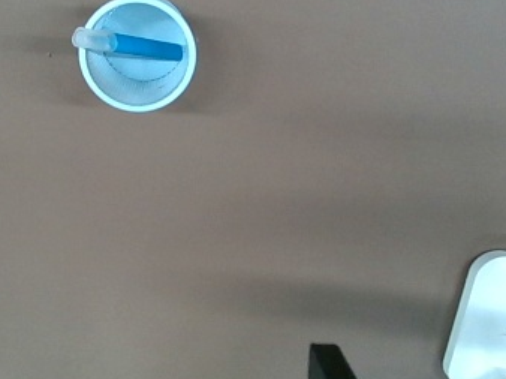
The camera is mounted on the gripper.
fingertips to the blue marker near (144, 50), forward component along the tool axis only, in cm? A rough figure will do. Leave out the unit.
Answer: 34
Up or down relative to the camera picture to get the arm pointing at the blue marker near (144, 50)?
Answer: up
